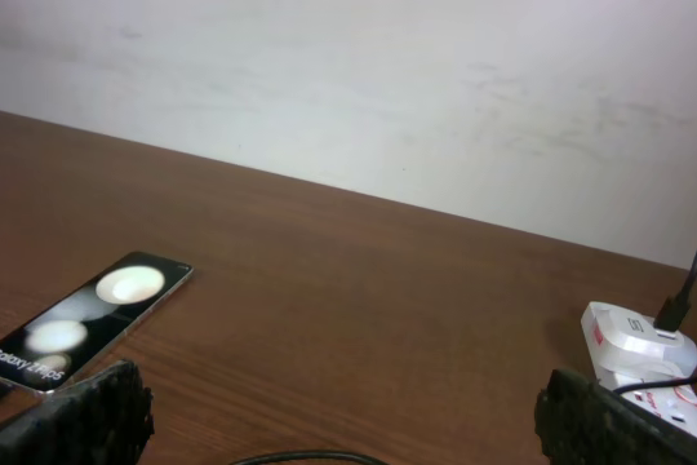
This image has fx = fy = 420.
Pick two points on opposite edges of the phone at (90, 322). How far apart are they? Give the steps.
Real span ~ 16.7 cm
Opposite edges: (4, 380), (180, 262)
Apparent span = sqrt((180 - 4)**2 + (380 - 262)**2) = 212 px
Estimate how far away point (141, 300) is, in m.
0.363
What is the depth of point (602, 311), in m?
0.352
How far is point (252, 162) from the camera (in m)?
0.678
